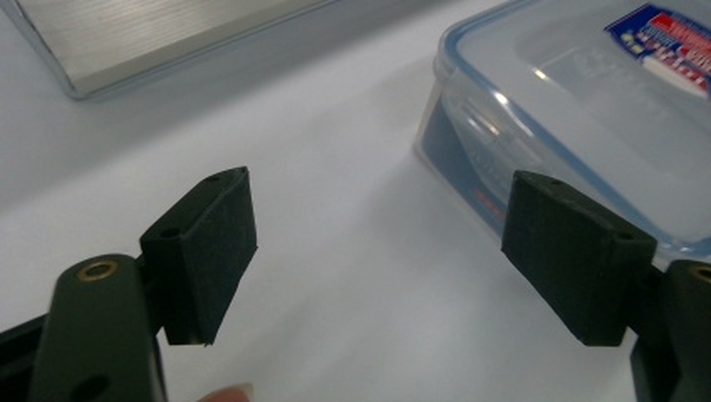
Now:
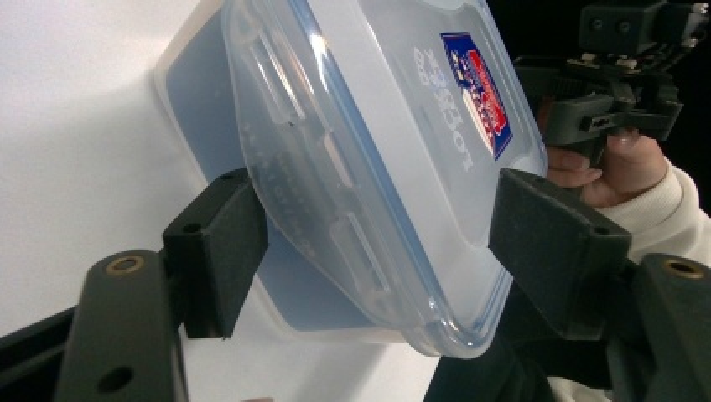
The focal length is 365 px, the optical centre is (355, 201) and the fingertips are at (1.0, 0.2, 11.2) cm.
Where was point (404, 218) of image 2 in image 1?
[584, 169]
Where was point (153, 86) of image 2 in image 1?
[416, 151]
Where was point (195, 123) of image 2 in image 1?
[444, 163]
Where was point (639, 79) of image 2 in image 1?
out of view
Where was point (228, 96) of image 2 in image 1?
[457, 141]
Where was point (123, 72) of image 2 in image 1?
[399, 151]
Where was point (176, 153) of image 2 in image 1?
[438, 185]
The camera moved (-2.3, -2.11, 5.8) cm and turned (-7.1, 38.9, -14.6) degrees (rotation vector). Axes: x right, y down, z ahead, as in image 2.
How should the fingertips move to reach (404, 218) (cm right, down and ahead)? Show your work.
Match in image 1: (584, 169)
Lens distortion: small
Without the rotation = (584, 169) rotated by (7.1, -38.9, 14.6) degrees = (320, 151)
Shift in x = 320 - 404 = -84 px
Pixels from centre = 320 - 355 = -35 px
Depth = (focal length * move right - pixels from centre * move ahead) / shift = (365 * (-2.3) - (-35) * 5.8) / (-84) = (-839.5 - (-203)) / (-84) = -636.5 / (-84) = 7.6 cm
Right of the camera = (x - centre x) * depth / focal length = (404 - 355) * 7.6 / 365 = 1.0 cm
Down from the camera = (y - centre y) * depth / focal length = (218 - 201) * 7.6 / 365 = 0.4 cm
Offset = (right, down, depth) - fingertips = (1.0, 0.4, 7.6) - (1.0, 0.2, 11.2) = (0.0, 0.2, -3.6) cm
Between the fingers? maybe
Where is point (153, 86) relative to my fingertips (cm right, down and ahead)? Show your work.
Match in image 1: (416, 151)
Lens distortion: small, but the parallax is too slight for a reliable depth
Estimated depth ≈ 12.0 cm
Right of the camera = (x - centre x) * depth / focal length = (153 - 355) * 12.0 / 365 = -6.6 cm
Down from the camera = (y - centre y) * depth / focal length = (86 - 201) * 12.0 / 365 = -3.8 cm
Offset = (right, down, depth) - fingertips = (-6.6, -3.8, 12.0) - (1.0, 0.2, 11.2) = (-7.6, -4.0, 0.8) cm
Between the fingers? no
